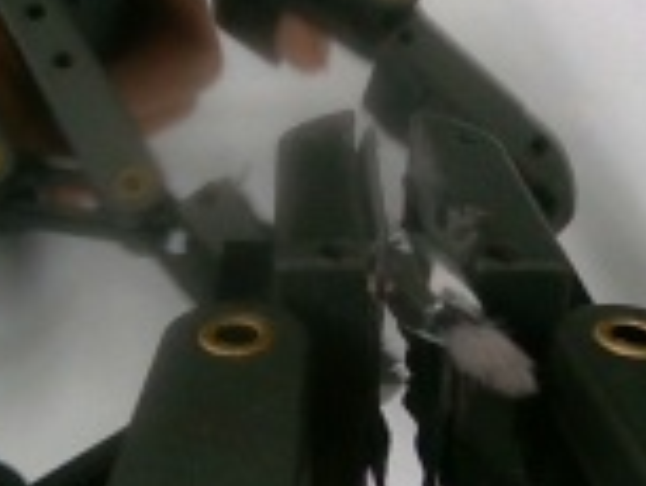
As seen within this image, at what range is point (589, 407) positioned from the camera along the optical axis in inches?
2.62

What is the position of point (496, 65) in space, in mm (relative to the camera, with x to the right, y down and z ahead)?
(61, -64, 325)

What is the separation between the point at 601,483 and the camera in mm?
65

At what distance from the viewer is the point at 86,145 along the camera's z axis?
5.35 inches

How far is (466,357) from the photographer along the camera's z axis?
7.5 cm

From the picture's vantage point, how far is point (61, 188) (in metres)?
0.137

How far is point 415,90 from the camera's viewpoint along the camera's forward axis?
15.4 centimetres

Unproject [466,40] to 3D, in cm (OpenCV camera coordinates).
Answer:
(5.3, -7.6, 33.7)

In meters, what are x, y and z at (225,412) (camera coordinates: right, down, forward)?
(-0.007, 0.011, 0.063)

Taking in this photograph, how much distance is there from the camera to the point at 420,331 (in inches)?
3.08

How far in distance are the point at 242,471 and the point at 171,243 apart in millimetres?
85

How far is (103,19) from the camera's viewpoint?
0.189m

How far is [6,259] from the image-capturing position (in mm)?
341
